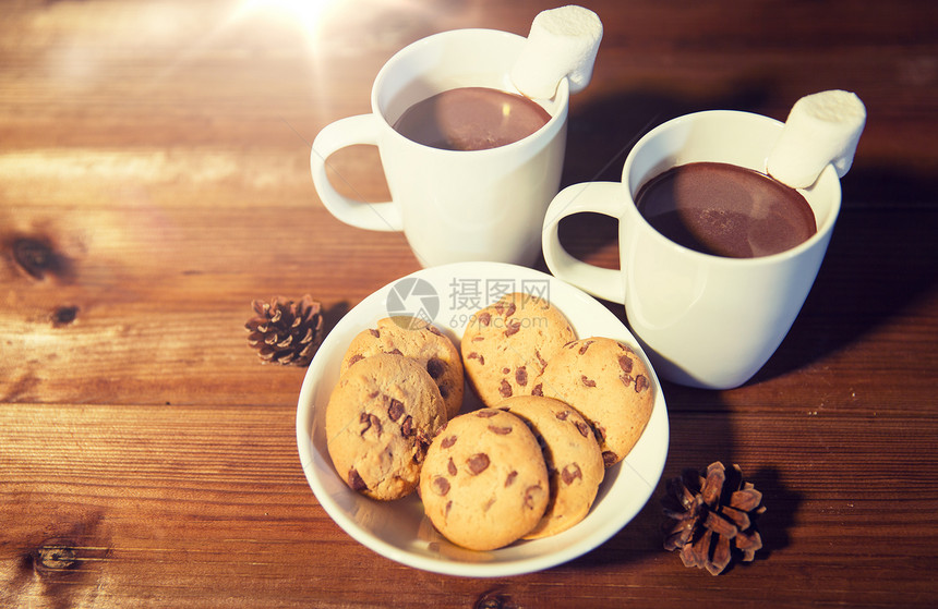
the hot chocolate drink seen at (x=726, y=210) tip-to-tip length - 8.1 cm
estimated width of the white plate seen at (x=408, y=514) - 14.8 cm
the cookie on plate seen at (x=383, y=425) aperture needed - 5.8 cm
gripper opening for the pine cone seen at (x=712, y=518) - 4.2 cm
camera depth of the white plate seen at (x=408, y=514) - 33.5 cm
